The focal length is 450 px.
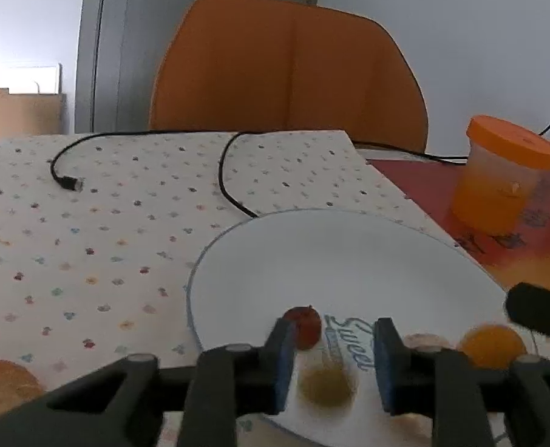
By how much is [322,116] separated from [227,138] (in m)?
0.294

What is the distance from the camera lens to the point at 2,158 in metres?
0.394

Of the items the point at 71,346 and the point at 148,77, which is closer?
the point at 71,346

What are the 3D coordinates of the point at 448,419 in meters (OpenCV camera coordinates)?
(0.029, 0.034, 0.068)

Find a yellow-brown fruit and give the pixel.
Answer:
(327, 387)

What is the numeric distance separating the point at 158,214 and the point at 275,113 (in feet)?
1.397

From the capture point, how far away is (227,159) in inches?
18.55

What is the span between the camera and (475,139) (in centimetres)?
41.4

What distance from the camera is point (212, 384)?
0.086 m

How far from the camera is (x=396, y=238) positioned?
0.330 meters

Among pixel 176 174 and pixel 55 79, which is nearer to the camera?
pixel 176 174

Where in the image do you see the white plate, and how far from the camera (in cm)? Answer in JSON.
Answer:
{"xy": [342, 254], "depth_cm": 32.3}

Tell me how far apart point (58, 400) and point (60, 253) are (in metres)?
0.244

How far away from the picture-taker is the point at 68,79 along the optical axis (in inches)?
58.50

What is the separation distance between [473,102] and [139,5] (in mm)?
1167

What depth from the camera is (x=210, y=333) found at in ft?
0.714

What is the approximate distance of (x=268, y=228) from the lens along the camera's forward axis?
30.7 centimetres

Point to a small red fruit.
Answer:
(303, 324)

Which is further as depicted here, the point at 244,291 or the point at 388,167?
the point at 388,167

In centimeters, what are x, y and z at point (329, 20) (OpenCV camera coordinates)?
(8.9, -36.0, 74.1)

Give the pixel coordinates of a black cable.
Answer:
(221, 177)
